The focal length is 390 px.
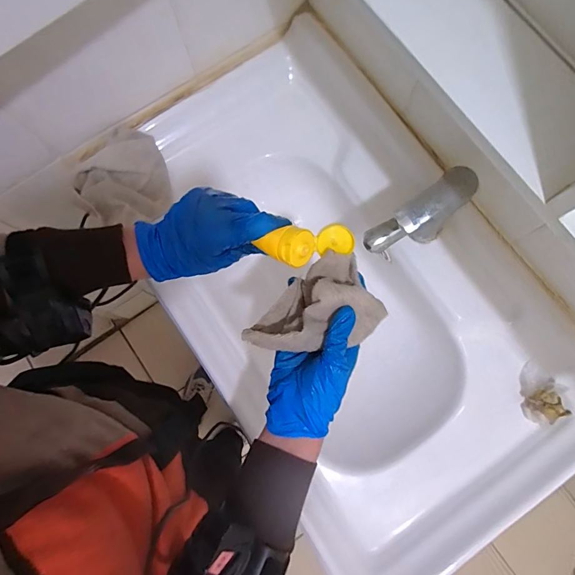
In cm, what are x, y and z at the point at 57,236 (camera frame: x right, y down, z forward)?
(-21.4, -4.8, 36.5)

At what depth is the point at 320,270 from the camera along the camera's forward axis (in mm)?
386

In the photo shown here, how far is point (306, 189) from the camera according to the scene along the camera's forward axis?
2.305 feet

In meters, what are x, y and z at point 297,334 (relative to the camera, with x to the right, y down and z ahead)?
(0.009, 0.042, 0.354)

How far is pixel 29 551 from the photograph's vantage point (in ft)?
0.771

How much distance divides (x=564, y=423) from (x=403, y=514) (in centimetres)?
27.6

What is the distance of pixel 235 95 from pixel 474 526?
0.785 meters

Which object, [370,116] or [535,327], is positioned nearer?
[535,327]

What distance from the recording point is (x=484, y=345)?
2.091ft

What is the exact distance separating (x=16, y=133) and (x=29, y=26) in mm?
243

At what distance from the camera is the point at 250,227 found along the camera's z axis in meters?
0.351

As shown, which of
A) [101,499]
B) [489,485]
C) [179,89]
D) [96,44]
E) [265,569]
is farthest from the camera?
[179,89]

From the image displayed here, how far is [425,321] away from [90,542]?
566 millimetres

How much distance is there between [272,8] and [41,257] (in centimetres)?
56.7

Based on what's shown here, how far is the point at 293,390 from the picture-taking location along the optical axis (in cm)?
36.5

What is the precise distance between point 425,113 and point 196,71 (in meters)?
0.382

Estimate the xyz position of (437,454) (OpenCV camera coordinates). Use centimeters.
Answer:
(23.8, 26.4, 61.8)

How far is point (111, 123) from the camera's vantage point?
0.640 metres

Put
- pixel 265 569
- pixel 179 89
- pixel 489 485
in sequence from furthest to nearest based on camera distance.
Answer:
pixel 179 89, pixel 489 485, pixel 265 569

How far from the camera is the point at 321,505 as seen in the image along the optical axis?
0.602 metres

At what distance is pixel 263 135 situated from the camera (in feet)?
2.342

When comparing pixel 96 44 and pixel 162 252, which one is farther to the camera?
pixel 96 44

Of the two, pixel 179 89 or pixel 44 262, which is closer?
pixel 44 262
